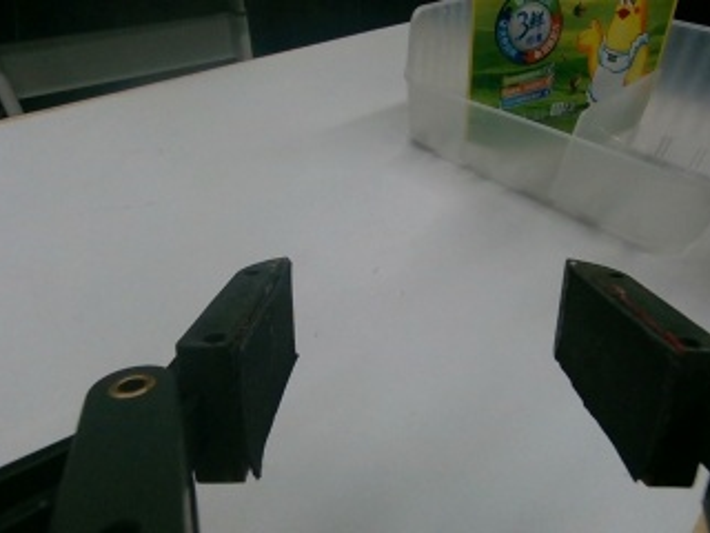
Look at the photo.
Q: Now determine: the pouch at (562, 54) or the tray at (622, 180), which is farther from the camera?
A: The pouch
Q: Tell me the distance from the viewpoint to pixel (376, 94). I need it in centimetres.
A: About 45.0 cm
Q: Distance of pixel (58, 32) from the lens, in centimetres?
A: About 141.2 cm
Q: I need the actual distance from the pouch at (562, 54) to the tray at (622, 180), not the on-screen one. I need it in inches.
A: About 4.0 in
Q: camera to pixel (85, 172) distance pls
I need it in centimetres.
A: About 34.1 cm
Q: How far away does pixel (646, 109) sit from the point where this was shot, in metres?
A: About 0.352 m
